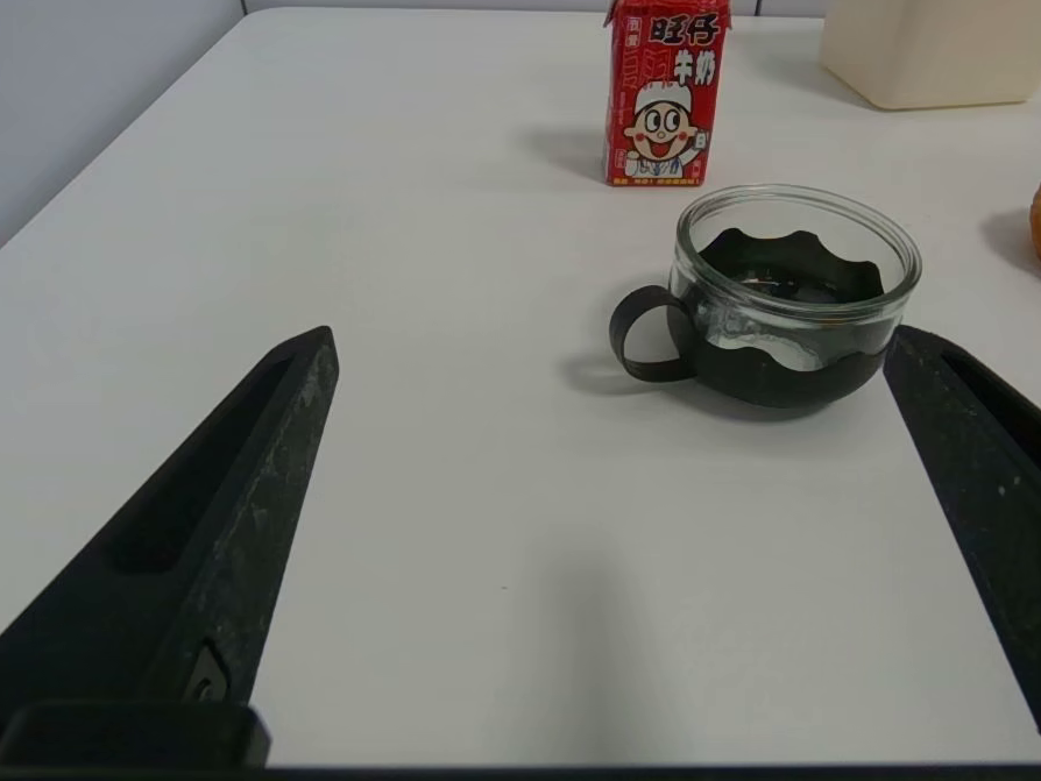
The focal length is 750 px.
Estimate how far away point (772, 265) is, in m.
0.278
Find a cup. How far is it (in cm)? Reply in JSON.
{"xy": [794, 276], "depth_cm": 27.7}
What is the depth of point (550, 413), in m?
0.248
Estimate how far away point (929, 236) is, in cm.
33.6
